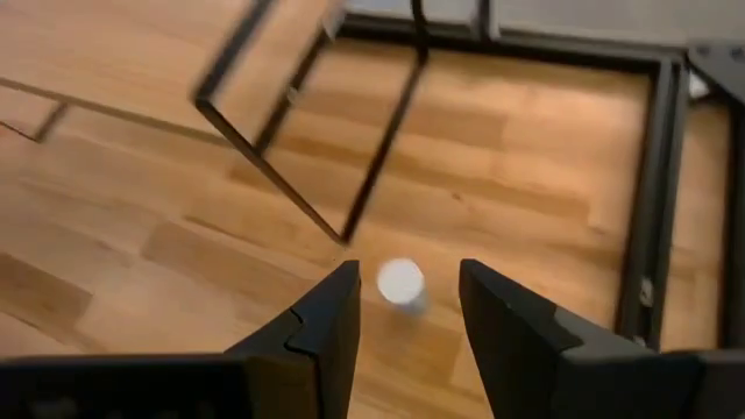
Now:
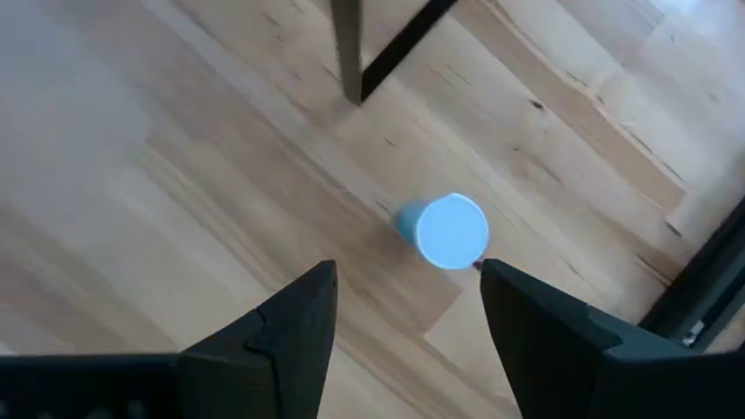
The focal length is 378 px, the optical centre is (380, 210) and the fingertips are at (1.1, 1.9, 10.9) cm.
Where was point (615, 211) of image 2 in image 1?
[548, 235]
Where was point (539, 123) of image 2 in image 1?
[463, 207]
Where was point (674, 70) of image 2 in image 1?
[533, 139]
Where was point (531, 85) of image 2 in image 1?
[447, 188]
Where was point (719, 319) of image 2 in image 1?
[660, 273]
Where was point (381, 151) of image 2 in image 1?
[371, 266]
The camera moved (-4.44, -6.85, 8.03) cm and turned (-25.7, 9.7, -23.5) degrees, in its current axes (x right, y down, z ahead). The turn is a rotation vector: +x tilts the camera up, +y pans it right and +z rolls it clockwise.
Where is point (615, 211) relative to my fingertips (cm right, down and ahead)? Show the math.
Match in image 1: (548, 235)
Lens distortion: small
Without the rotation = (548, 235) rotated by (25.7, -9.7, 23.5) degrees = (493, 120)
Shift in x = 493 - 615 = -122 px
Pixels from centre = 493 - 380 = 113 px
Depth = (focal length * move right - pixels from centre * move ahead) / shift = (378 * (-4.44) - 113 * 8.03) / (-122) = (-1678.32 - 907.39) / (-122) = -2585.71 / (-122) = 21.2 cm
Right of the camera = (x - centre x) * depth / focal length = (615 - 380) * 21.2 / 378 = 13.2 cm
Down from the camera = (y - centre y) * depth / focal length = (211 - 210) * 21.2 / 378 = 0.1 cm
From the fingertips = (right, down, depth) - fingertips = (13.2, 0.1, 21.2) - (1.1, 1.9, 10.9) = (12.1, -1.8, 10.3) cm
Would the fingertips close on that exact spot? no
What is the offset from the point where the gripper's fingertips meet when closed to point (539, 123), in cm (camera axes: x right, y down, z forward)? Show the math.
Match in image 1: (463, 207)
Lens distortion: small
Without the rotation = (463, 207) rotated by (25.7, -9.7, 23.5) degrees = (433, 56)
Shift in x = 433 - 539 = -106 px
Pixels from centre = 433 - 380 = 53 px
Depth = (focal length * move right - pixels from centre * move ahead) / shift = (378 * (-4.44) - 53 * 8.03) / (-106) = (-1678.32 - 425.59) / (-106) = -2103.91 / (-106) = 19.8 cm
Right of the camera = (x - centre x) * depth / focal length = (539 - 380) * 19.8 / 378 = 8.3 cm
Down from the camera = (y - centre y) * depth / focal length = (123 - 210) * 19.8 / 378 = -4.6 cm
From the fingertips = (right, down, depth) - fingertips = (8.3, -4.6, 19.8) - (1.1, 1.9, 10.9) = (7.2, -6.5, 8.9) cm
Would the fingertips close on that exact spot? no
